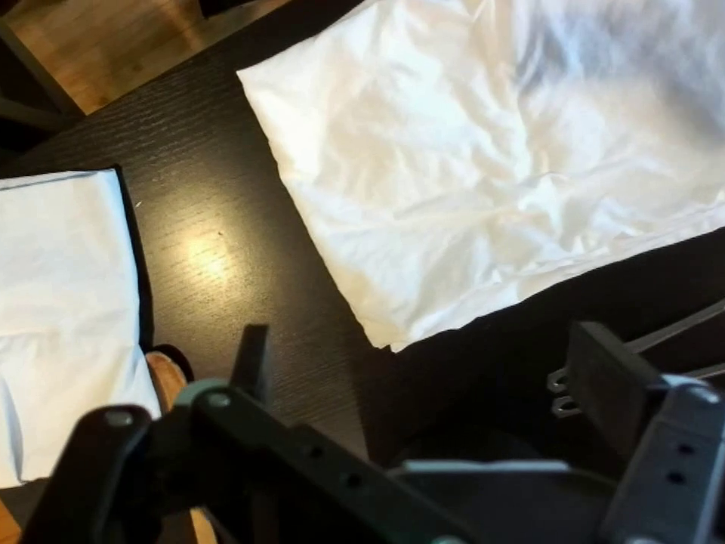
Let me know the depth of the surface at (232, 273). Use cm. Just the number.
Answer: 47.6
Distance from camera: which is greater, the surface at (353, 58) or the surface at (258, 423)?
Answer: surface at (353, 58)
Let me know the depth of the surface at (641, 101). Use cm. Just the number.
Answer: 42.2
